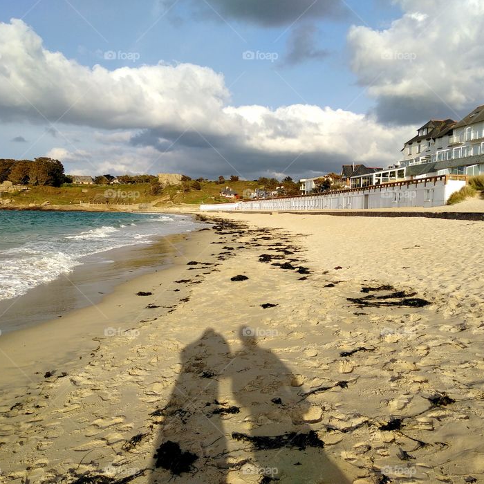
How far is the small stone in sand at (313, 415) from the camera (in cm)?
325.2
